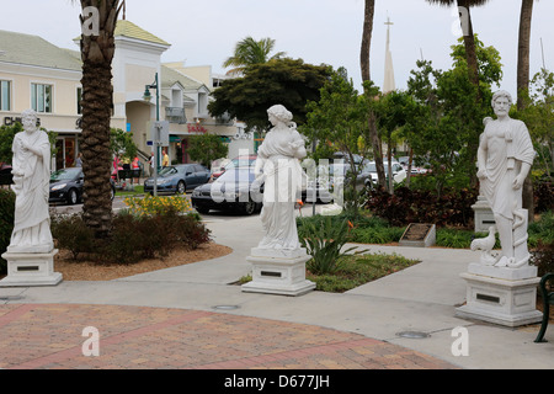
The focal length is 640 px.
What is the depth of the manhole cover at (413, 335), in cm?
679.5
